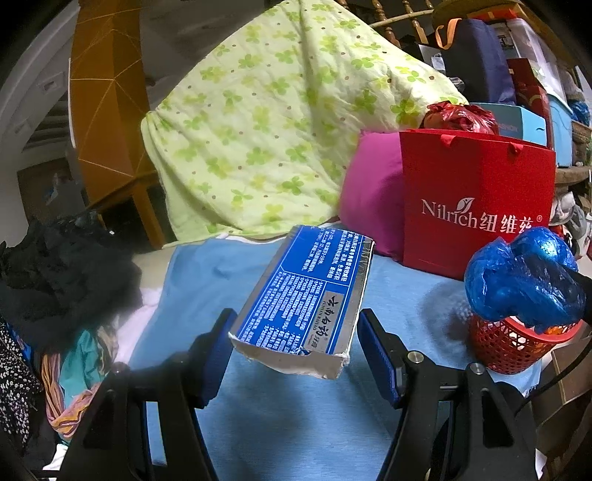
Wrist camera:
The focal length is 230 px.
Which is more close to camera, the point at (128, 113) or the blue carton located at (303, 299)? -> the blue carton located at (303, 299)
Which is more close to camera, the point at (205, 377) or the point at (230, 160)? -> the point at (205, 377)
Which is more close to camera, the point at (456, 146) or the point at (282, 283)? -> the point at (282, 283)
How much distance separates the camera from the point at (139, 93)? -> 84.2 centimeters
